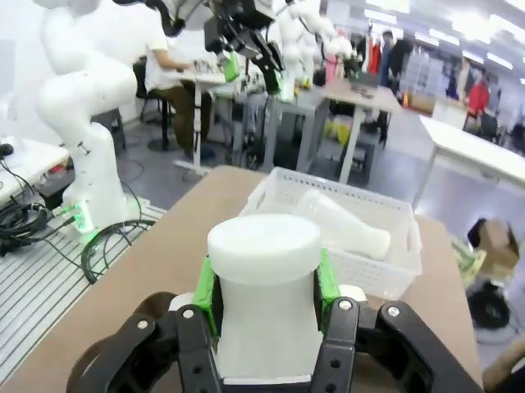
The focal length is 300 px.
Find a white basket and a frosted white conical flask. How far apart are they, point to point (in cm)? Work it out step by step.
White basket: pixel (385, 278), depth ~ 40.1 cm
Frosted white conical flask: pixel (265, 255), depth ~ 11.0 cm
Gap in the image plane ~ 19.9 cm
Depth gap = 40.1 - 11.0 = 29.1 cm
Total distance = sqrt(gap in the image plane**2 + depth gap**2) = sqrt(19.9**2 + 29.1**2) = 35.3 cm
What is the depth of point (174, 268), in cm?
44.2
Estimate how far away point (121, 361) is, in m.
0.081
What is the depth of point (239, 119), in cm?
226.4
